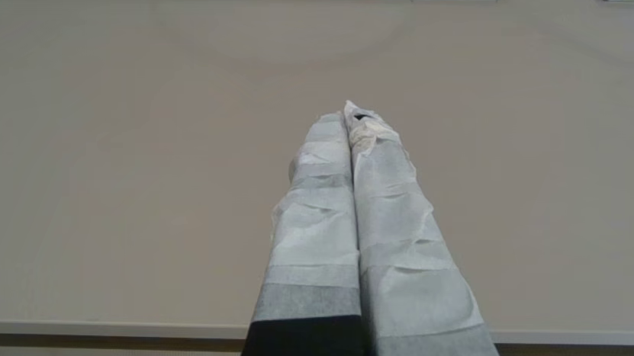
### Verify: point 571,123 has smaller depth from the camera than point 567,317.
No

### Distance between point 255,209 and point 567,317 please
Estimated: 16.9 centimetres.

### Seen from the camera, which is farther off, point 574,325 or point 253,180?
Probably point 253,180.

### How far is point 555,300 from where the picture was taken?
Looks like 25.1 centimetres.

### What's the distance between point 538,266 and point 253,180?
Just about 16.2 centimetres.

